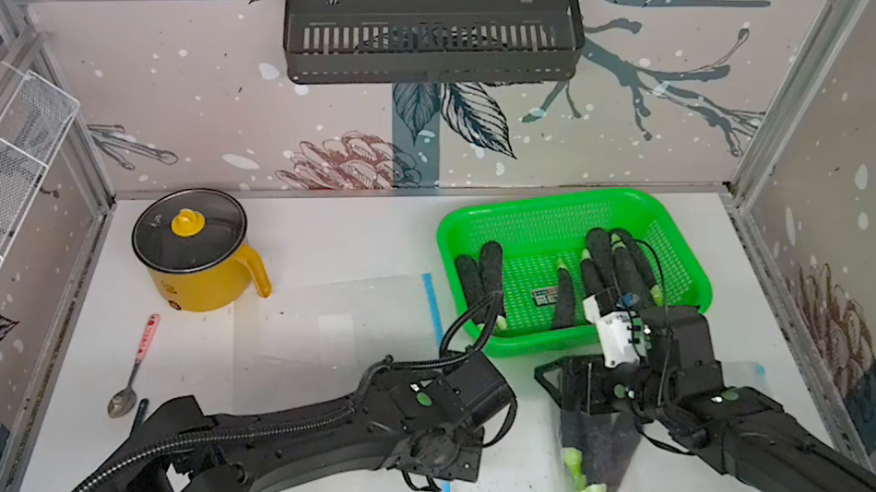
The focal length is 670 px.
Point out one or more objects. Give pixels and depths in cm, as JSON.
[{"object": "black hanging wire shelf", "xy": [384, 35], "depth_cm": 108.3}]
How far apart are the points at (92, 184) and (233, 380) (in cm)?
50.5
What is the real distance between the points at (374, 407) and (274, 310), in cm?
51.1
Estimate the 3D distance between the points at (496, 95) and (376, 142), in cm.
22.6
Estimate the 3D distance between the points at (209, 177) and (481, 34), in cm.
55.5
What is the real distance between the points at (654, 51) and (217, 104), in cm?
71.8
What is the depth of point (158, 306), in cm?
108.0
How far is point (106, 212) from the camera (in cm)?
126.2
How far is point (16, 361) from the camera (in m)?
1.016
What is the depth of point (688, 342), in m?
0.677
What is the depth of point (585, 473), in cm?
85.6
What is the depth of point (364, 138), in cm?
120.3
